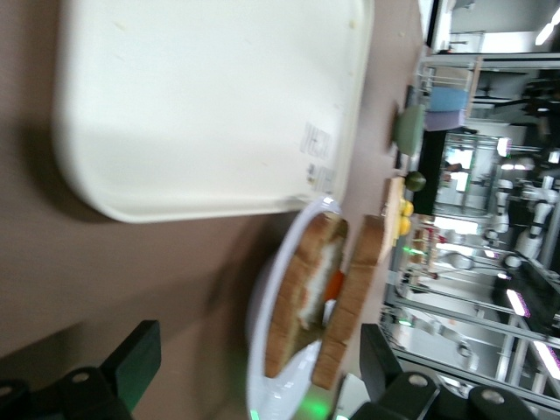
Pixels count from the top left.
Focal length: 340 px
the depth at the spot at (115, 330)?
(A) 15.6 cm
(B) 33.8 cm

A

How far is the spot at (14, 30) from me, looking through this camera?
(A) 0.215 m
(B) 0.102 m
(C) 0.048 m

B

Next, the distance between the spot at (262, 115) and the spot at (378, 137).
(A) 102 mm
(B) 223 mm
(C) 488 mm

C

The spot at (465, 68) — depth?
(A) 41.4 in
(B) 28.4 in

A

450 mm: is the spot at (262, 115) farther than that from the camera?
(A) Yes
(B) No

B

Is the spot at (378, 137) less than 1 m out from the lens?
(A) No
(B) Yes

B

